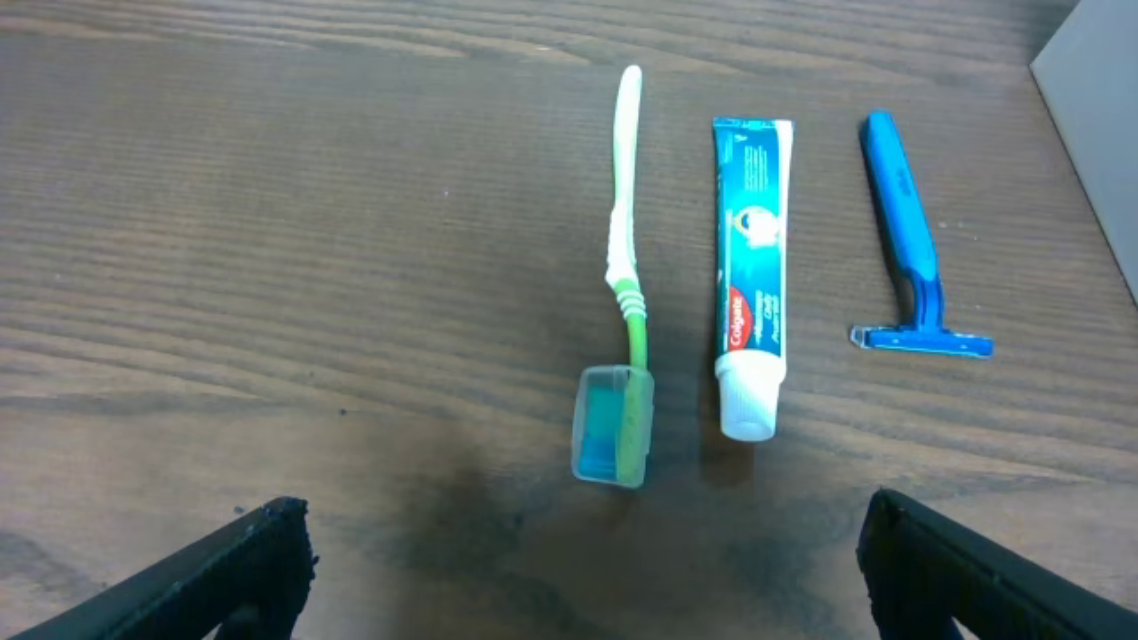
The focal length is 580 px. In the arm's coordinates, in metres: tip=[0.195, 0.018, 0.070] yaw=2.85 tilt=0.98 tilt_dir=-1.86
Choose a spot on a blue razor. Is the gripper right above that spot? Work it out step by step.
Blue razor: pixel (921, 336)
Where the gripper would land: (569, 579)
Offset right in the image ≈ 0.118 m
Offset up in the image ≈ 0.075 m
Image right, in the arm's axes = (cos(yaw), sin(yaw)) = (cos(2.85), sin(2.85)) = (-0.958, 0.287)
Image up, in the arm's axes = (-sin(yaw), cos(yaw)) = (-0.287, -0.958)
Move = offset right × image right + offset up × image up = 0.118 × (-0.958, 0.287) + 0.075 × (-0.287, -0.958) = (-0.135, -0.038) m
Goal = tip + move = (0.195, 0.018) + (-0.135, -0.038) = (0.060, -0.020) m
Length of the move = √((-0.135)² + (-0.038)²) = 0.140 m
Lined up (within 0.02 m)? 0.140 ≥ 0.02, so no
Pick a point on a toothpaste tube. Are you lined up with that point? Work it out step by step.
Toothpaste tube: pixel (753, 141)
Where the gripper would land: (569, 579)
Offset right in the image ≈ 0.073 m
Offset up in the image ≈ 0.162 m
Image right, in the arm's axes = (cos(yaw), sin(yaw)) = (cos(2.85), sin(2.85)) = (-0.958, 0.287)
Image up, in the arm's axes = (-sin(yaw), cos(yaw)) = (-0.287, -0.958)
Move = offset right × image right + offset up × image up = 0.073 × (-0.958, 0.287) + 0.162 × (-0.287, -0.958) = (-0.116, -0.134) m
Goal = tip + move = (0.195, 0.018) + (-0.116, -0.134) = (0.079, -0.116) m
Length of the move = √((-0.116)² + (-0.134)²) = 0.177 m
Lined up (within 0.02 m)? 0.177 ≥ 0.02, so no
